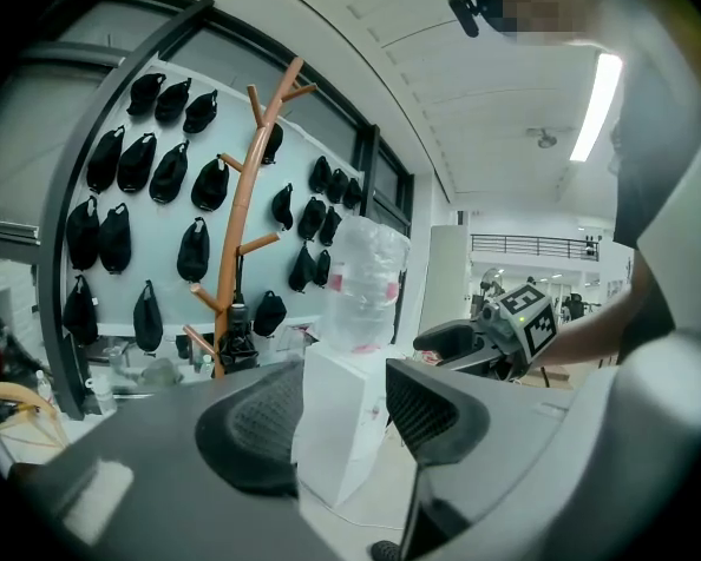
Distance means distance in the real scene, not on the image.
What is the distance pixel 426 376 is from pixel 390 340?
2.108 feet

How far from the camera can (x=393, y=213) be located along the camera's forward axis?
179.4cm

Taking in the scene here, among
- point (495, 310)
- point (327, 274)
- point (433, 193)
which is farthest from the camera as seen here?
point (433, 193)

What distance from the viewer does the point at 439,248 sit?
6.130ft

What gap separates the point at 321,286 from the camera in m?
1.23

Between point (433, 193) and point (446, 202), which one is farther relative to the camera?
point (446, 202)

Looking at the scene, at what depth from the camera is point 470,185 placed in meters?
2.40

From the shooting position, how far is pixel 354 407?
513 millimetres

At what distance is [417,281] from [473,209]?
2.04 meters

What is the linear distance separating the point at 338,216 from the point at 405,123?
1.21m

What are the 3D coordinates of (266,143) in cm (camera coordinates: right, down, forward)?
(-18.4, -30.1, 30.6)

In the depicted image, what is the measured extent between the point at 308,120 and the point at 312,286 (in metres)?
1.22

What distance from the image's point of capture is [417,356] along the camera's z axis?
5.242ft

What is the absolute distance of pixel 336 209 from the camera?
1.25m

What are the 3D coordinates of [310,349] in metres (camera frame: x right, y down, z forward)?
(-0.147, 0.260, 0.637)

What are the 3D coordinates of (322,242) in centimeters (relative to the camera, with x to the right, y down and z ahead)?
(-18.9, -26.2, 118.8)

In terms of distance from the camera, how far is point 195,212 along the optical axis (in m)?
0.61

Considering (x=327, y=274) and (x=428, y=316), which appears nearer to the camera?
(x=327, y=274)

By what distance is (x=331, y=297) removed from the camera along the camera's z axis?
622mm

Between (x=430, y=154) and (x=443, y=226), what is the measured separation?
0.89 m

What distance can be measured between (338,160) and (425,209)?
132.7 cm

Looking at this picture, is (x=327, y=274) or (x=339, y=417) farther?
(x=327, y=274)

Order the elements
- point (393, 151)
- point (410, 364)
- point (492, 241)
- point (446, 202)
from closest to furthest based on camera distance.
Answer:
point (410, 364), point (393, 151), point (446, 202), point (492, 241)
